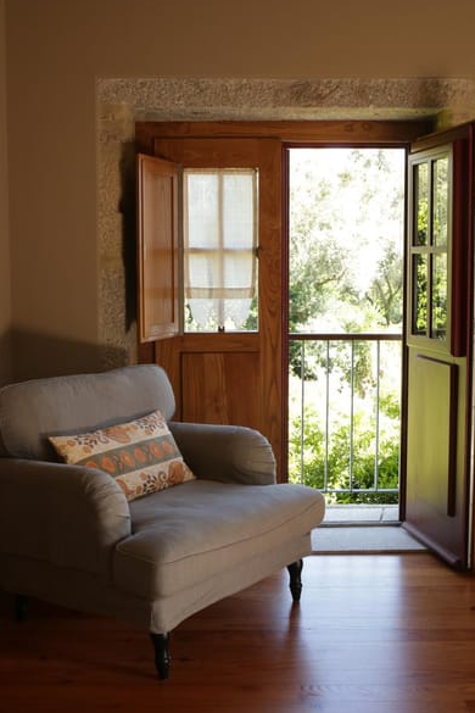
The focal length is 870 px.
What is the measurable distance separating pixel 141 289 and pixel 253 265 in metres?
0.69

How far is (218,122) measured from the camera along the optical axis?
4280mm

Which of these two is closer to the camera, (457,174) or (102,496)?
(102,496)

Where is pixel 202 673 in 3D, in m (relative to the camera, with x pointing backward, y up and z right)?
(-2.91, -1.05, -0.12)

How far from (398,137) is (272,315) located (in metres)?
1.10

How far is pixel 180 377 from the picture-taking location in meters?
4.39

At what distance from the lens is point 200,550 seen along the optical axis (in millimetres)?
2870

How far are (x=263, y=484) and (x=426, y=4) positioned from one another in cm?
229

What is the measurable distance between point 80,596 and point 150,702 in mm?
462

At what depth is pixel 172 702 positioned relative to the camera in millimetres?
2715

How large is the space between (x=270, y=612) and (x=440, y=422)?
4.03ft

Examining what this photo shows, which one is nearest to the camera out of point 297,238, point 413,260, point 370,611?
point 370,611

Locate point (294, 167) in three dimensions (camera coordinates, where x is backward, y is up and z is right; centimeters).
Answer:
(-582, 128, 38)

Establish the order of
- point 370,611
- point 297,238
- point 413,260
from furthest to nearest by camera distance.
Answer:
point 297,238 → point 413,260 → point 370,611

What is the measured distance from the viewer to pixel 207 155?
4277 mm

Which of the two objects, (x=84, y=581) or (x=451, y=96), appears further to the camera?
(x=451, y=96)

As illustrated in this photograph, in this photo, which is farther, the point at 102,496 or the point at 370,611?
the point at 370,611

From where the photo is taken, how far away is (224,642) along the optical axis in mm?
3145

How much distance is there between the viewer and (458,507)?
387 cm

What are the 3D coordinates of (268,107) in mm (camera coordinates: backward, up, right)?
(-3992, 1154, 144)

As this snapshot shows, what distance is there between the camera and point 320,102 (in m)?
3.97

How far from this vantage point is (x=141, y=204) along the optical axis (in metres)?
3.89

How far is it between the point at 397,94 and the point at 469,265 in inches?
35.0
